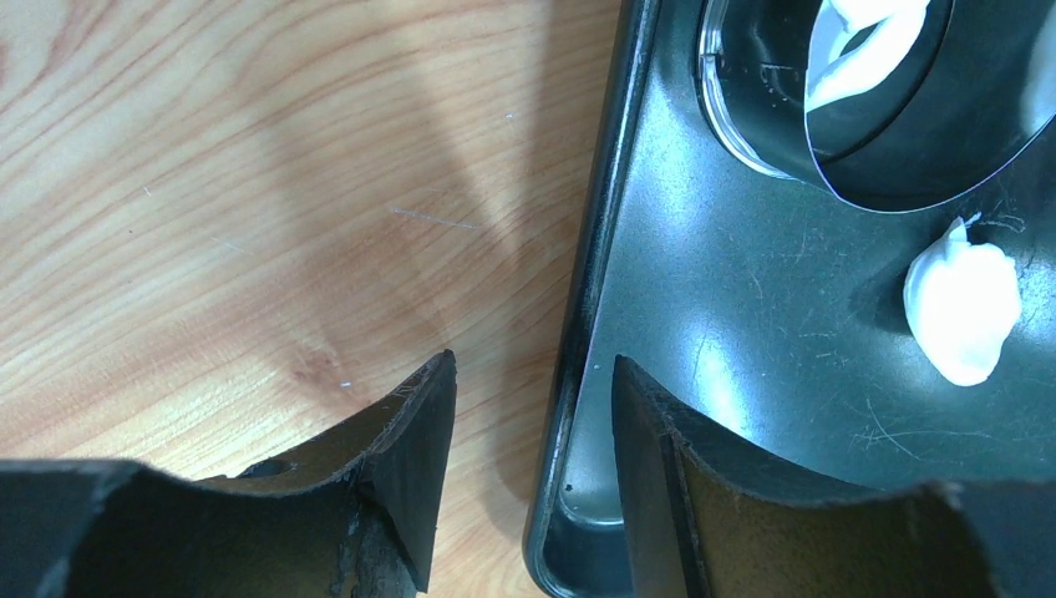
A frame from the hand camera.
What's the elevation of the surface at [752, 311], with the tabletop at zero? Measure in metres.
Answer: 0.000 metres
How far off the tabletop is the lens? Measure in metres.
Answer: 0.129 metres
